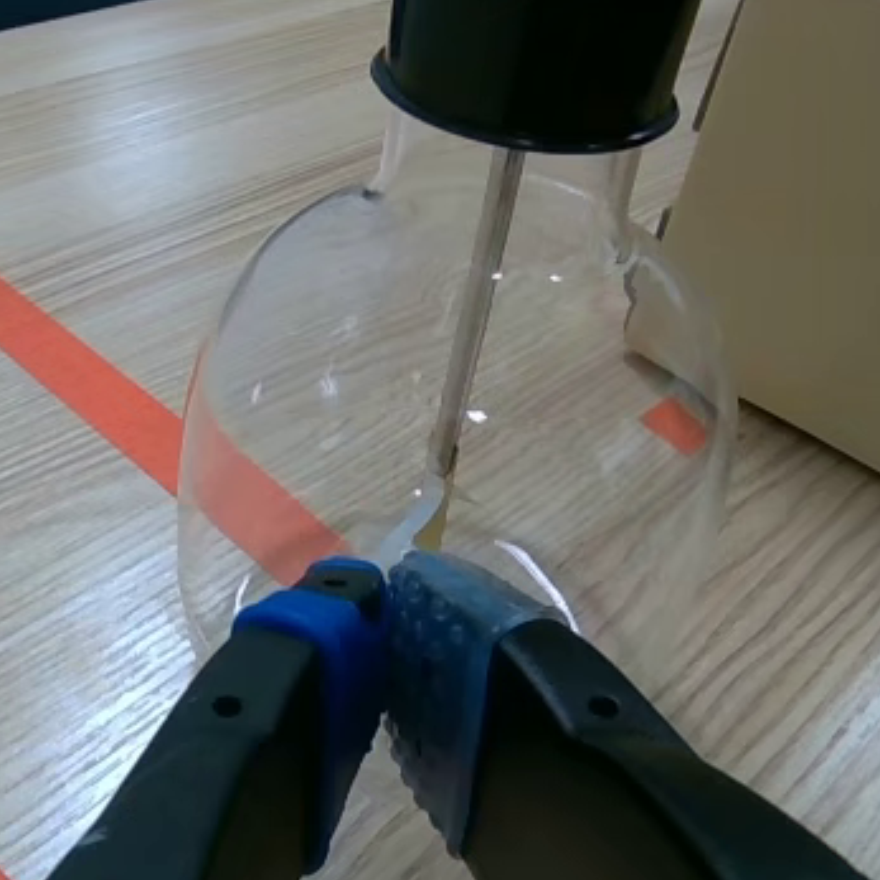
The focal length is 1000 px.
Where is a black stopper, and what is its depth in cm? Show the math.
Pixel: (533, 39)
Endpoints: (389, 43), (683, 43)
Apparent span = 683 − 389 = 294 px
True span ≈ 3.5 cm
Distance = focal length × true span / apparent span = 1000 × 3.5 / 294 = 11.9 cm
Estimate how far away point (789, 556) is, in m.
0.24
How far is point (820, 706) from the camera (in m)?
0.21
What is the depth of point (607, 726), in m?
0.10
